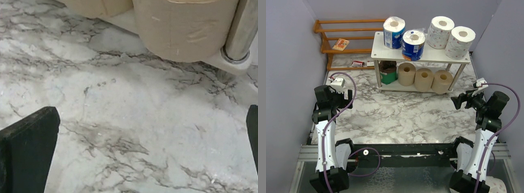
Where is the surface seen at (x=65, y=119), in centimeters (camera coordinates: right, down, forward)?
(-7.5, 2.8, 40.2)

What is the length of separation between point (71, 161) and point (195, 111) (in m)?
0.156

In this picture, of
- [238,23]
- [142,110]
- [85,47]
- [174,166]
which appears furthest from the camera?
[85,47]

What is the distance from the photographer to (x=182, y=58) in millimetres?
324

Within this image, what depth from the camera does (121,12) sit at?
1.188ft

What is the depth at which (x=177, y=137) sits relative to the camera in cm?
37.8

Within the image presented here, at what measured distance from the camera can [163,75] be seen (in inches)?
15.96

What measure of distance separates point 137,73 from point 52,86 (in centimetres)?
10.9

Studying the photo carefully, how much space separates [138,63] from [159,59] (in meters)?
0.028

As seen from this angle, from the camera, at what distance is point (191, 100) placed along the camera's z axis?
0.390 meters

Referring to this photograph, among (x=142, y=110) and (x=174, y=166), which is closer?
(x=174, y=166)

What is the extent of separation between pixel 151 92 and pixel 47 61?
0.470 ft

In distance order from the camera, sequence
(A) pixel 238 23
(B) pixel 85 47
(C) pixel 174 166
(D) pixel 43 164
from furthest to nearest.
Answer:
(B) pixel 85 47
(C) pixel 174 166
(A) pixel 238 23
(D) pixel 43 164

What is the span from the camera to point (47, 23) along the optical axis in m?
0.452

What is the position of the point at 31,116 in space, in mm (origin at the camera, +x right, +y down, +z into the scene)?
(-38, 8, 131)

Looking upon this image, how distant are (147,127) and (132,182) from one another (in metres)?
0.065

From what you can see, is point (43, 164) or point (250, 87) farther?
point (250, 87)

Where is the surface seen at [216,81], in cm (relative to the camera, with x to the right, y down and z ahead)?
(11.0, -1.8, 39.4)

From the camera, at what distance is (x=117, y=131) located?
15.34 inches

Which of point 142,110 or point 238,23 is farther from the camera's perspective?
point 142,110

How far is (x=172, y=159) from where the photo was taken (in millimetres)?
370

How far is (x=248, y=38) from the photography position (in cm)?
28.7

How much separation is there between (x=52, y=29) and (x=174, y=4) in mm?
249
